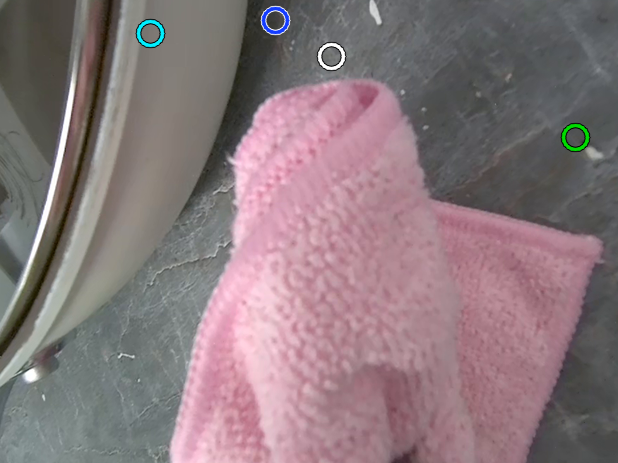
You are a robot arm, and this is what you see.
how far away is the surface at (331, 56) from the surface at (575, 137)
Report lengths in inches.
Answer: 3.4in
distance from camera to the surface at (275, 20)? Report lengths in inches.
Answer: 7.3in
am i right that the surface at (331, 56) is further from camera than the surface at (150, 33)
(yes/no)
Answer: Yes
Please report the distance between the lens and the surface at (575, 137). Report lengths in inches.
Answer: 4.9in
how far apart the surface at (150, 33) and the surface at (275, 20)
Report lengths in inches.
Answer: 3.7in
